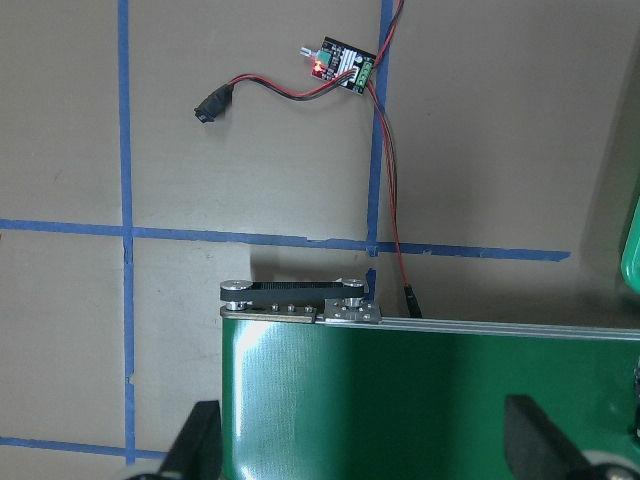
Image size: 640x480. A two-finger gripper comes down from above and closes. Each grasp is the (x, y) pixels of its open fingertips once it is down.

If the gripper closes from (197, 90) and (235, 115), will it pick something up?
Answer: Yes

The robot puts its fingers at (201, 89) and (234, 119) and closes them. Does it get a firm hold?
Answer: Yes

